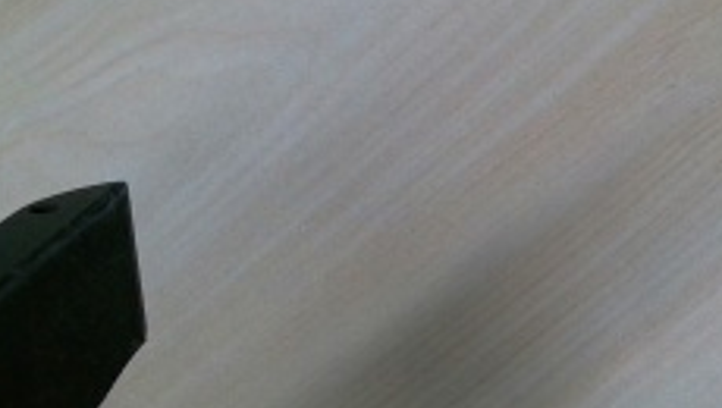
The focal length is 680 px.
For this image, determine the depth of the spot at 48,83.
17.3 centimeters.
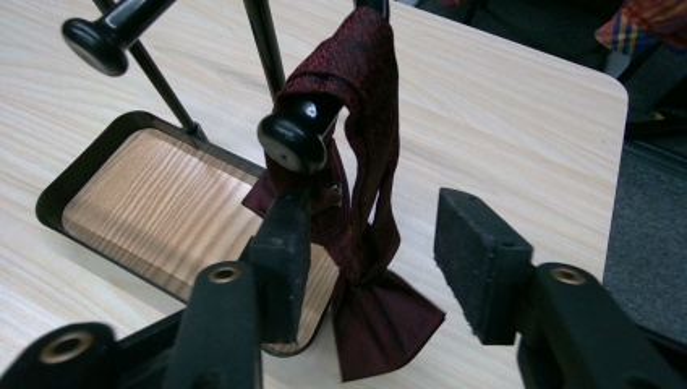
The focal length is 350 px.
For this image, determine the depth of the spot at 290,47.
33.2 centimeters.
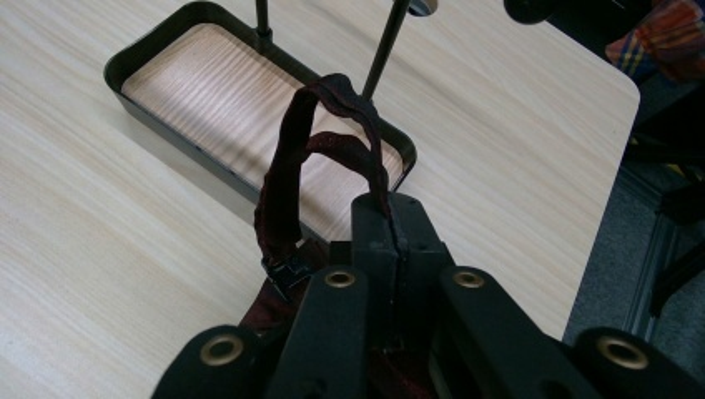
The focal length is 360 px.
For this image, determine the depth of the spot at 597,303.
97.1 centimeters.
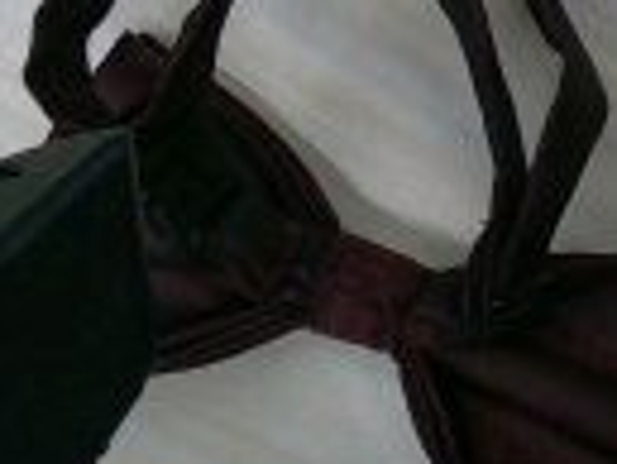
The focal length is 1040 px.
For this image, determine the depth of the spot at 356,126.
17.5 centimeters.
